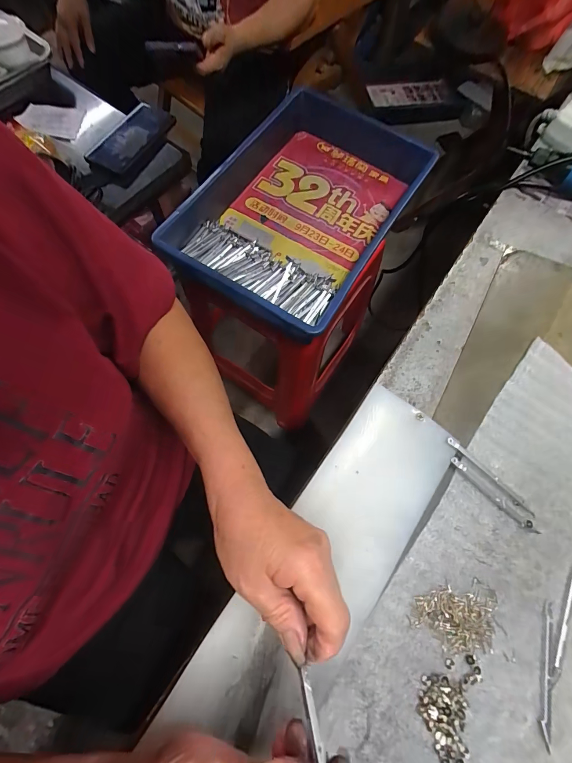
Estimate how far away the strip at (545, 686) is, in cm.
25.4
